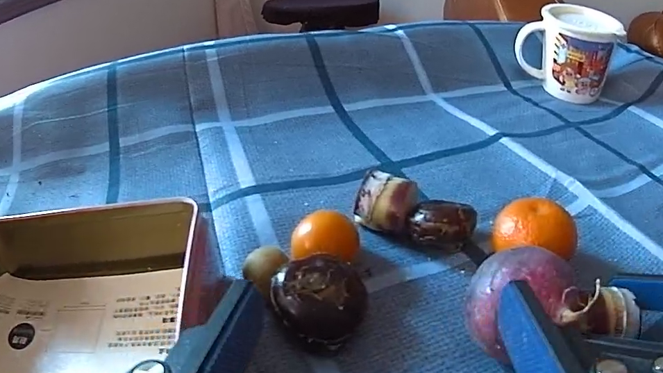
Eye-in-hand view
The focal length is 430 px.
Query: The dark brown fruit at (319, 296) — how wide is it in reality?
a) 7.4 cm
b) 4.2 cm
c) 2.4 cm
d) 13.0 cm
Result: b
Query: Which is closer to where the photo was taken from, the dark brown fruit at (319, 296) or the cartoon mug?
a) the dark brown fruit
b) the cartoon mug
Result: a
